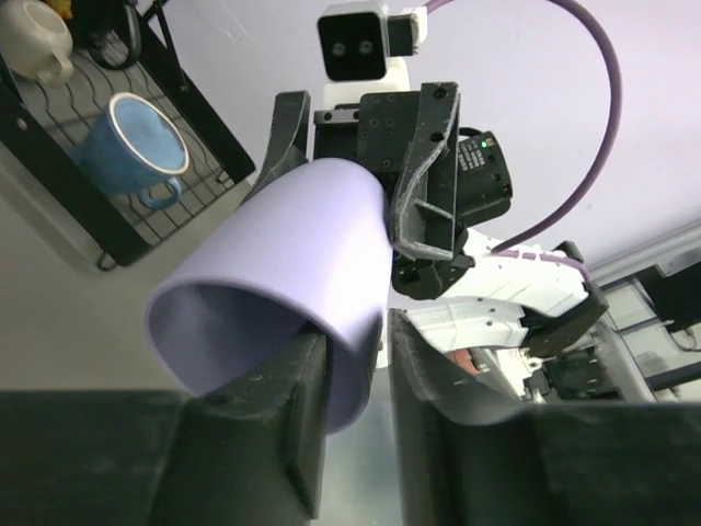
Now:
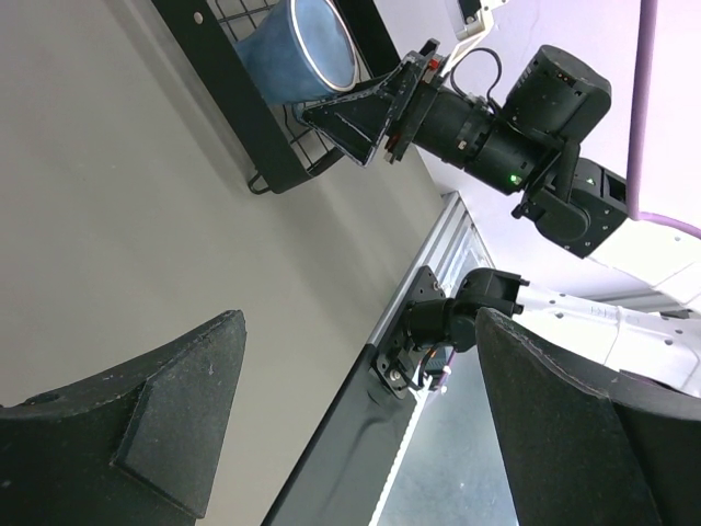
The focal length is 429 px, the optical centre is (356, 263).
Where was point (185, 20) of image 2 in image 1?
[10, 128]
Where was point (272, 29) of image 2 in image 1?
[97, 132]
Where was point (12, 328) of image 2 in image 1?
out of view
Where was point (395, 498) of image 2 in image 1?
out of view
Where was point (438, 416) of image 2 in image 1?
[335, 460]
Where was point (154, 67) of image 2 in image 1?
out of view
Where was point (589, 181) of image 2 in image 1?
moved
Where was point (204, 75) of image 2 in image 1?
[38, 175]
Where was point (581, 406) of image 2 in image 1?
on the gripper
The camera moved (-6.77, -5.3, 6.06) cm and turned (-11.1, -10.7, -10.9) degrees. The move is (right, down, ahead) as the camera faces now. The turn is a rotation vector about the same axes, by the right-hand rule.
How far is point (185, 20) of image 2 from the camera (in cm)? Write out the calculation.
Match in image 1: (10, 128)
Lens distortion: small
Without the rotation = (10, 128) rotated by (11.1, 10.7, 10.9) degrees = (138, -3)
Disparity in x = 138 - 185 = -47 px
Pixels from centre = 138 - 356 = -218 px
Depth = (focal length · move right - pixels from centre · move ahead) / disparity = (429 · (-6.77) - (-218) · 6.06) / (-47) = (-2904.33 - (-1321.08)) / (-47) = -1583.25 / (-47) = 33.7 cm
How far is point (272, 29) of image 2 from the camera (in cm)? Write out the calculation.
Match in image 1: (97, 132)
Lens distortion: small
Without the rotation = (97, 132) rotated by (11.1, 10.7, 10.9) degrees = (215, 10)
Disparity in x = 215 - 272 = -57 px
Pixels from centre = 215 - 356 = -141 px
Depth = (focal length · move right - pixels from centre · move ahead) / disparity = (429 · (-6.77) - (-141) · 6.06) / (-57) = (-2904.33 - (-854.46)) / (-57) = -2049.87 / (-57) = 36.0 cm
